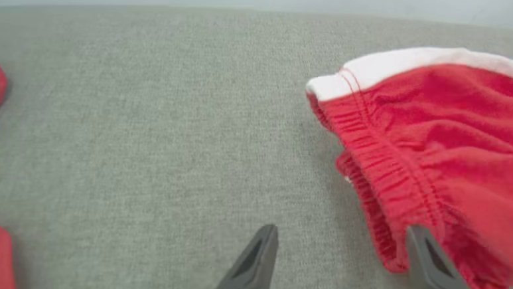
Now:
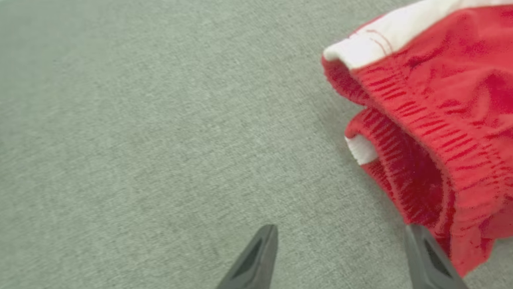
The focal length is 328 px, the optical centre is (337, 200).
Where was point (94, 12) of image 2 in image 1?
[243, 112]
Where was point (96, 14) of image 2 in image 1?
[245, 116]
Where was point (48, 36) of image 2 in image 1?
[177, 123]
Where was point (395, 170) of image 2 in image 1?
moved
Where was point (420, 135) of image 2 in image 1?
moved
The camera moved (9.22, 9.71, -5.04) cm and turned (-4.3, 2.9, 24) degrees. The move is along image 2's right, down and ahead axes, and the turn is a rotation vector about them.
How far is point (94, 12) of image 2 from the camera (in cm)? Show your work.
In image 1: (243, 112)
Lens distortion: too large to triangulate
Depth by eye ≈ 22.0 cm
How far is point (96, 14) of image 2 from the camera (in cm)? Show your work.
In image 1: (245, 116)
Lens distortion: too large to triangulate
Depth by eye ≈ 21.9 cm
